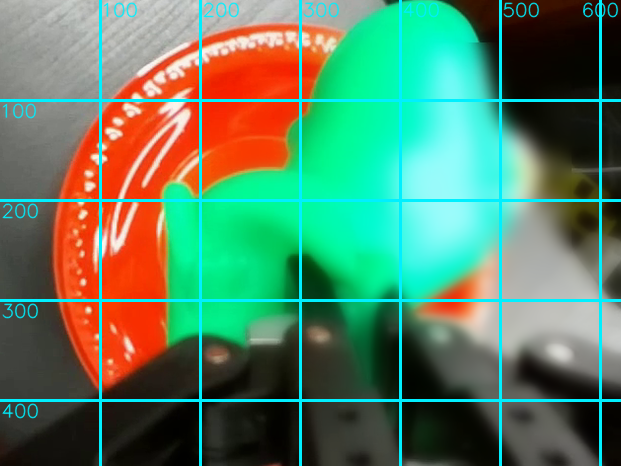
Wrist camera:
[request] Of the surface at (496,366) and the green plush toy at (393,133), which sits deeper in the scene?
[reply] The green plush toy at (393,133).
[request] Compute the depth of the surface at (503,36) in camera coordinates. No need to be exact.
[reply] Around 0.97 m.
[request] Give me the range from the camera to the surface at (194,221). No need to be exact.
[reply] Around 0.18 m.
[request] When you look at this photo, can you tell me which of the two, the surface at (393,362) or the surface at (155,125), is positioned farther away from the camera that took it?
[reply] The surface at (155,125).
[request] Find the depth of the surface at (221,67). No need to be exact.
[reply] Around 0.27 m.
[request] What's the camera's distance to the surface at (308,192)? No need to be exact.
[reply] Around 0.17 m.
